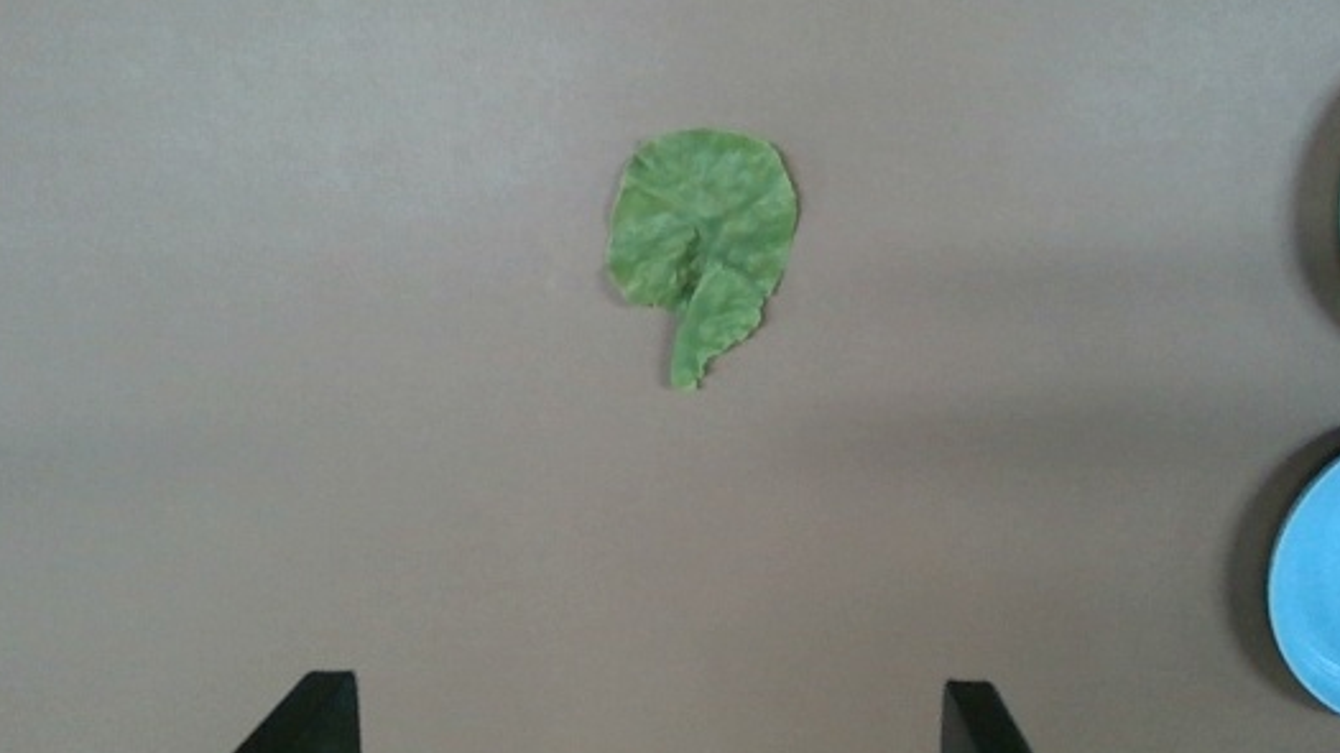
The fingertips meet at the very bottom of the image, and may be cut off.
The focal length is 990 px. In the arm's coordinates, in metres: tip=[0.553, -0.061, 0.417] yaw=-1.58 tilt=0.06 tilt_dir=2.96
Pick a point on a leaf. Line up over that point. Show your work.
Leaf: at (703, 218)
Spot straight below the gripper: (704, 359)
Offset right in the picture ≈ 0.001 m
Offset up in the picture ≈ 0.081 m
Picture right, in the arm's axes = (cos(yaw), sin(yaw)) = (cos(-1.58), sin(-1.58)) = (-0.009, -1.000)
Picture up, in the arm's axes = (-sin(yaw), cos(yaw)) = (1.000, -0.009)
Move = offset right × picture right + offset up × picture up = 0.001 × (-0.009, -1.000) + 0.081 × (1.000, -0.009) = (0.081, -0.002) m
Target = tip + move = (0.553, -0.061) + (0.081, -0.002) = (0.634, -0.063) m
Length of the move = √(0.081² + (-0.002)²) = 0.081 m
Lined up before the move (within 0.02 m)? 0.081 ≥ 0.02, so no
